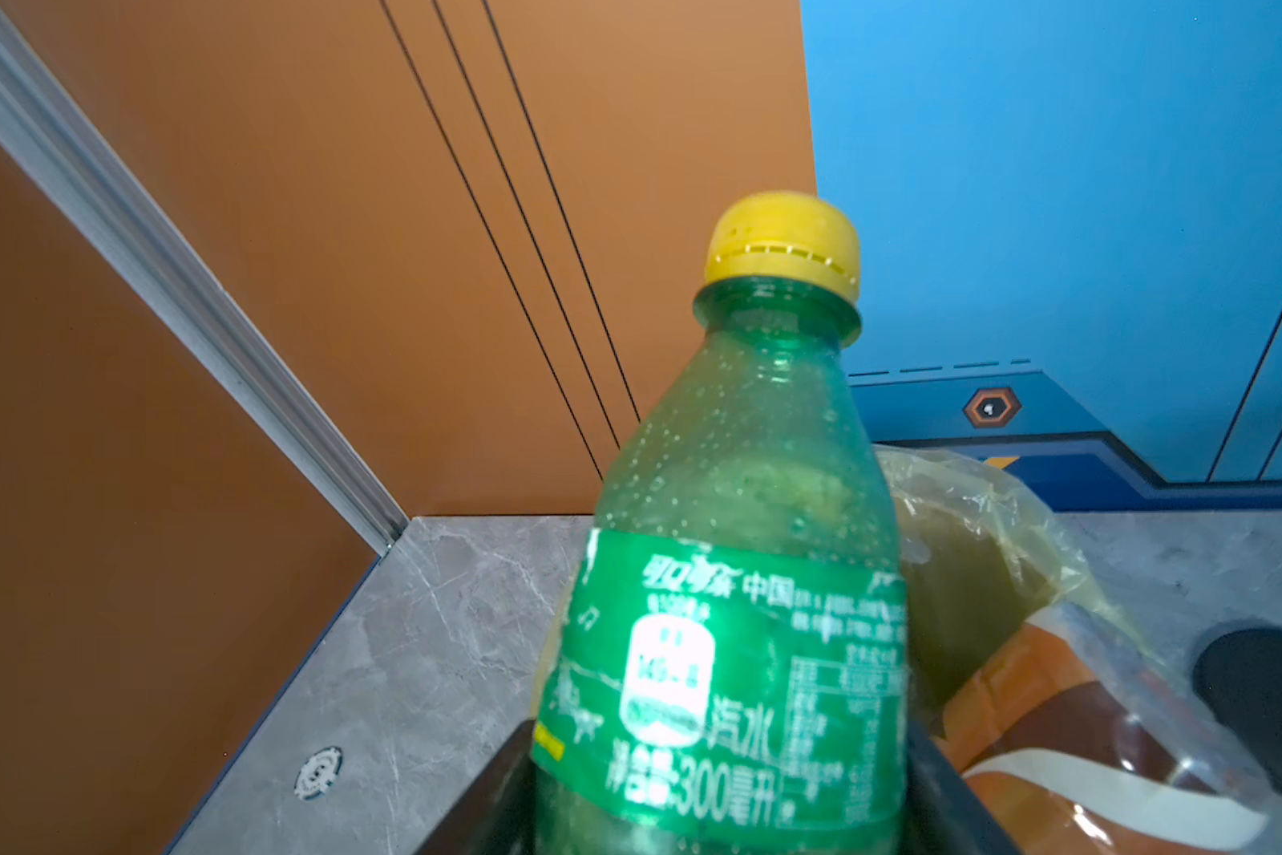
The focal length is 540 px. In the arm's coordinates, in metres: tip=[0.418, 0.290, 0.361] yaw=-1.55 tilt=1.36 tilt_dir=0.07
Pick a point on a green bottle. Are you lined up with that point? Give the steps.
Green bottle: pixel (722, 730)
Going straight down, the gripper lands at: (710, 745)
Error right in the picture ≈ 0.010 m
Error up in the picture ≈ -0.012 m, ignoring height (the point only appears above the landing spot because of the viewpoint)
Picture right, in the arm's axes = (cos(yaw), sin(yaw)) = (cos(-1.55), sin(-1.55)) = (0.021, -1.000)
Picture up, in the arm's axes = (-sin(yaw), cos(yaw)) = (1.000, 0.021)
Move = error right × picture right + error up × picture up = 0.010 × (0.021, -1.000) + (-0.012) × (1.000, 0.021) = (-0.012, -0.010) m
Target = tip + move = (0.418, 0.290) + (-0.012, -0.010) = (0.406, 0.280) m
Length of the move = √((-0.012)² + (-0.010)²) = 0.016 m
Lined up (within 0.02 m)? 0.016 < 0.02, so yes
